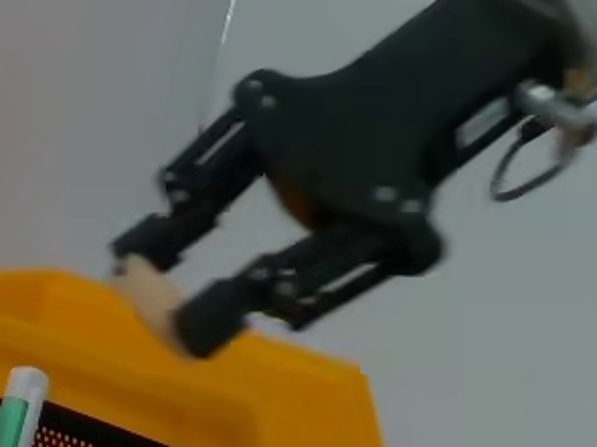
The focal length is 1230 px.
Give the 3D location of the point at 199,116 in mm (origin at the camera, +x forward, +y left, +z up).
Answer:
(955, 77, 83)

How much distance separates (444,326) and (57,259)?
11.35 inches

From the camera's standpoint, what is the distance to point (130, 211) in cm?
89.8

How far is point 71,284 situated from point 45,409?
20.6 centimetres

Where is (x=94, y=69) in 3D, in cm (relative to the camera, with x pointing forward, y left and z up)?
(79.9, 13.2, 10.0)

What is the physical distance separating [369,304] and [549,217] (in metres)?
0.15

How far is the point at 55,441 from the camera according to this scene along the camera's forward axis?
0.44m

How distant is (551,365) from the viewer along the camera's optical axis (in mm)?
891

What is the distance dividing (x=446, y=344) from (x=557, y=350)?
0.265ft

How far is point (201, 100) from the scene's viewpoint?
95.4 centimetres

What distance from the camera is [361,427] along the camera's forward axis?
0.60 m

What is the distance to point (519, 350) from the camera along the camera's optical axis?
89.7 cm

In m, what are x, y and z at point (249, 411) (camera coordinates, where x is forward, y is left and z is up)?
(0.467, 0.018, -0.071)

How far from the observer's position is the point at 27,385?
396mm

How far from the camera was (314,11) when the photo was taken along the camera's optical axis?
94.2 centimetres

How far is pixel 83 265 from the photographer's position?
0.86 meters
